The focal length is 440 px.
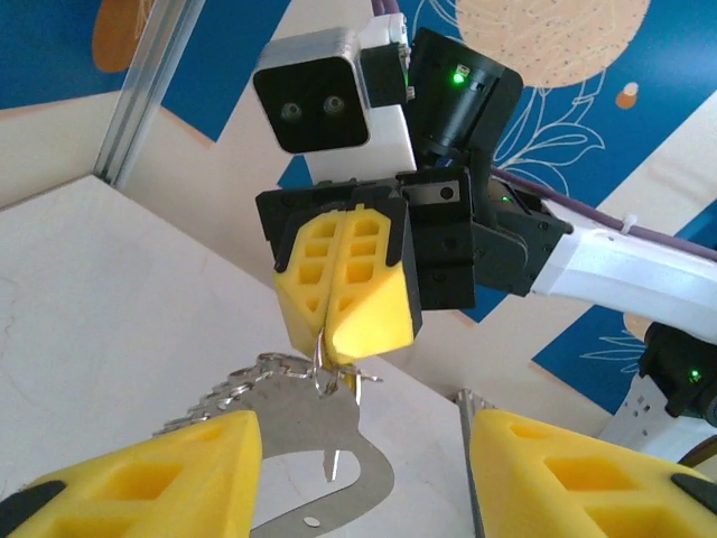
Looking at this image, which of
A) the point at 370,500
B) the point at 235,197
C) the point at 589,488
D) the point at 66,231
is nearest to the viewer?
the point at 589,488

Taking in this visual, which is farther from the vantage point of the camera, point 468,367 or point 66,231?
point 468,367

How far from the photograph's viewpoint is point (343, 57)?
161 millimetres

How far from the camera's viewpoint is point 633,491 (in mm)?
60

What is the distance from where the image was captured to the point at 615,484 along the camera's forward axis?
66 mm

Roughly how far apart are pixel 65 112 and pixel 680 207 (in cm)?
85.6

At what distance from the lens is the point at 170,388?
0.471 m

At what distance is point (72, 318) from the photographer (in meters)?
0.463

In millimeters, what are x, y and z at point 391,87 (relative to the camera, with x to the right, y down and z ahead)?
(13, -72, 176)

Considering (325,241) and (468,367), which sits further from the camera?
(468,367)

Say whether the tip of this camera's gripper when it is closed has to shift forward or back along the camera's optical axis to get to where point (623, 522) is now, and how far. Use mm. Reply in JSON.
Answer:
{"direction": "back", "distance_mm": 34}

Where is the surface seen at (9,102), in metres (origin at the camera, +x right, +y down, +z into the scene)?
(-0.357, -0.169, 0.445)

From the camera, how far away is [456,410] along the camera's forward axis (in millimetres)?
767

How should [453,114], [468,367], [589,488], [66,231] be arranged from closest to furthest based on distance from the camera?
[589,488] < [453,114] < [66,231] < [468,367]

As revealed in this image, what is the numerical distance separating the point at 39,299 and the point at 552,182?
0.675 meters

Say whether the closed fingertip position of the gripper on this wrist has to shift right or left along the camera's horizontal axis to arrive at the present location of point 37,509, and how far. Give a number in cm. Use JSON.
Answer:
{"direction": "left", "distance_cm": 4.4}

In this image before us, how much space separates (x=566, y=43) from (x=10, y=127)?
2.199 feet

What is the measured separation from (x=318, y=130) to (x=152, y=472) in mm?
146

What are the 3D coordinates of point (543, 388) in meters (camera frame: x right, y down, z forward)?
(0.348, 0.226, 0.827)

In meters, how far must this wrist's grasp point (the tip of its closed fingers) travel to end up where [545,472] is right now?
0.038

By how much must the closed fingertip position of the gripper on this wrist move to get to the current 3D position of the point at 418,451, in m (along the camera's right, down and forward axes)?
(0.084, 0.228, 0.538)

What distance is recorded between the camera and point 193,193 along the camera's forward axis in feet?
2.371

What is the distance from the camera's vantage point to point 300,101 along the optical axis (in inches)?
6.89

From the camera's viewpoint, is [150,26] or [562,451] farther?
[150,26]

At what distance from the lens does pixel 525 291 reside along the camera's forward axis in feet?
0.985

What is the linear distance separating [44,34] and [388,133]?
0.438m

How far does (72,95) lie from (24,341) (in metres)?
0.302
